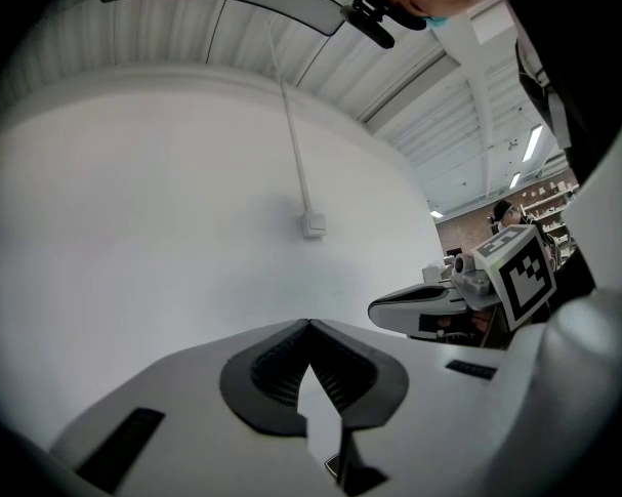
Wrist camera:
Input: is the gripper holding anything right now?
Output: Not clear, just a pale pointed shape between the jaws
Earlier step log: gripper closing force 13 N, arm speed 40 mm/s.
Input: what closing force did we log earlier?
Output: The logged closing force was 13 N.
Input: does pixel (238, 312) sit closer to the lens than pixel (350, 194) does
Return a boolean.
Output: true
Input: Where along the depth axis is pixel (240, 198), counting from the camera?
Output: 0.459 m
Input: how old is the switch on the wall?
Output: Can't tell the switch's age from a photo.
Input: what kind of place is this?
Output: Indoor workspace or shop-like room
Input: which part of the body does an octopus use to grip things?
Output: An octopus grips things with the suckers on its arms.
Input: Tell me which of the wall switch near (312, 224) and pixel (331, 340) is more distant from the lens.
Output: the wall switch near (312, 224)
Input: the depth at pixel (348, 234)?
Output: 0.682 m
